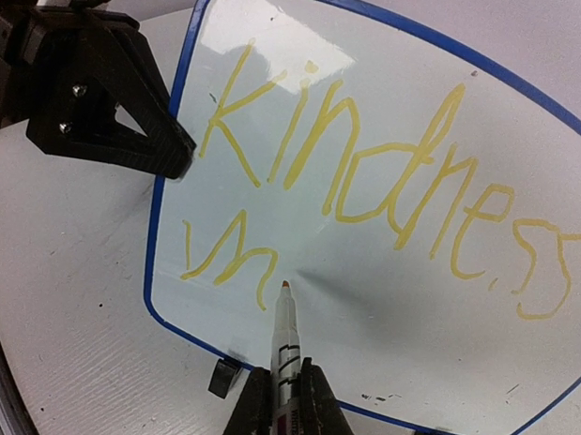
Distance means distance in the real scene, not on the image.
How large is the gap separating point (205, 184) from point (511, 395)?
22.4 centimetres

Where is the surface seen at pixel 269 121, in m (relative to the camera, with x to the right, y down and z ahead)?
(-0.008, -0.039, 0.129)

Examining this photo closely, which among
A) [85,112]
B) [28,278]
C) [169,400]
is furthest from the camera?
[28,278]

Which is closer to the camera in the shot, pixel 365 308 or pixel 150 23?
pixel 365 308

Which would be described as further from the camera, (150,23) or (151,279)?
(150,23)

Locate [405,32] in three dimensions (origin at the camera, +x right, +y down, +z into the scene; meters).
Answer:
(0.043, -0.069, 0.102)

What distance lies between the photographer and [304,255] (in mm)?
149

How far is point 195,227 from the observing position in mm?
159

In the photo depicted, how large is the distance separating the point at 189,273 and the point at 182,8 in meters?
0.57

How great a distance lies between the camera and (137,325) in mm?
217

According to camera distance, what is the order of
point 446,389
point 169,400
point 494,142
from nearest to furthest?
point 494,142, point 446,389, point 169,400

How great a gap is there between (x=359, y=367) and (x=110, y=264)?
206 mm

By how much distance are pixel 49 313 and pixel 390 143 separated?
271 mm

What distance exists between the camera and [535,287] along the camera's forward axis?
0.408 ft

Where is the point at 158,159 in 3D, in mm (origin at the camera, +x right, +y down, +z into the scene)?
(-61, -27, 140)

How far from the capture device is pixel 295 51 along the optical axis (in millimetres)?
115

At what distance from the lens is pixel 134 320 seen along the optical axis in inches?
8.61

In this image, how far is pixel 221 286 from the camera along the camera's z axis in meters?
0.17

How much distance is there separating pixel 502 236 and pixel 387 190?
0.188 ft

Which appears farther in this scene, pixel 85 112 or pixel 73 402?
pixel 73 402

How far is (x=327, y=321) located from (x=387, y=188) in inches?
3.03

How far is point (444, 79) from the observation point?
0.343 feet

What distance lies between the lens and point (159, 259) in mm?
175
